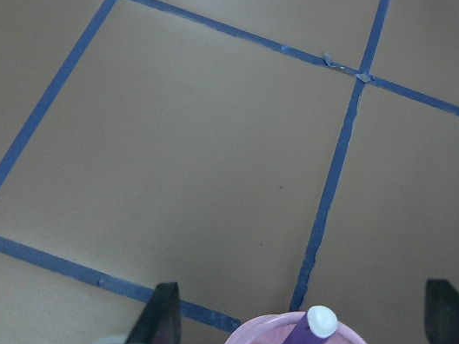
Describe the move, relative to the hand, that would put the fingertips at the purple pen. Right 0.9 cm; down 3.5 cm; forward 2.9 cm
